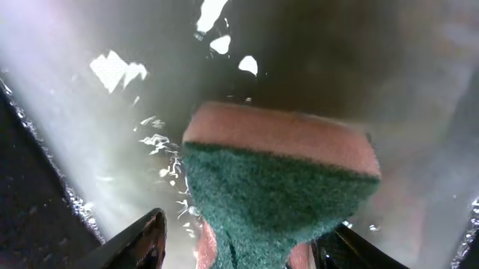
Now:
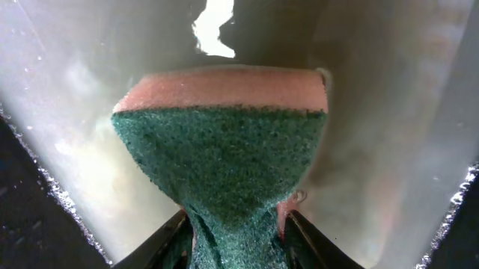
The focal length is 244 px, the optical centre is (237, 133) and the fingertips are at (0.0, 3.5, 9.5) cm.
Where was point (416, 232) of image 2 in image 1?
[439, 249]
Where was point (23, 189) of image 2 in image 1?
[51, 207]
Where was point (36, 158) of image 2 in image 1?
[63, 178]
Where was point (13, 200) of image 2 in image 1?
[42, 218]
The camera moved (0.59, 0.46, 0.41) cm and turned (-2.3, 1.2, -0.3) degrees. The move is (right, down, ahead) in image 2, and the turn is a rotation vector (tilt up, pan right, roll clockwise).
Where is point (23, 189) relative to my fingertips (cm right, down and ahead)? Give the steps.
In image 1: (51, 207)
Lens distortion: small
With the camera's turn undone = (51, 207) rotated by (2.3, -1.2, 0.3) degrees = (45, 197)
Shift in x = 45 − 23 = 22 px
Pixels from centre = 45 − 237 = -192 px
Depth = (focal length × move right − pixels from centre × move ahead) ÷ shift = (244 × 0.59 − (-192) × 0.41) ÷ 22 = (143.96 − (-78.72)) ÷ 22 = 222.68 ÷ 22 = 10.1 cm
Right of the camera ≈ -9.0 cm
Down from the camera ≈ 2.4 cm
Offset = (right, down, depth) − fingertips = (-9.0, 2.4, 10.1) − (0.0, 3.5, 9.5) = (-9.0, -1.1, 0.6) cm
Would the fingertips close on that exact spot? no
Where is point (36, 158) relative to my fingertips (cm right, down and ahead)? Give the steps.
In image 1: (63, 178)
Lens distortion: small
With the camera's turn undone = (63, 178) rotated by (2.3, -1.2, 0.3) degrees = (56, 168)
Shift in x = 56 − 36 = 20 px
Pixels from centre = 56 − 237 = -181 px
Depth = (focal length × move right − pixels from centre × move ahead) ÷ shift = (244 × 0.59 − (-181) × 0.41) ÷ 20 = (143.96 − (-74.21)) ÷ 20 = 218.17 ÷ 20 = 10.9 cm
Right of the camera = (x − centre x) × depth ÷ focal length = (36 − 237) × 10.9 ÷ 244 = -9.0 cm
Down from the camera = (y − centre y) × depth ÷ focal length = (158 − 133) × 10.9 ÷ 244 = 1.1 cm
Offset = (right, down, depth) − fingertips = (-9.0, 1.1, 10.9) − (0.0, 3.5, 9.5) = (-9.0, -2.4, 1.4) cm
Would the fingertips close on that exact spot? no
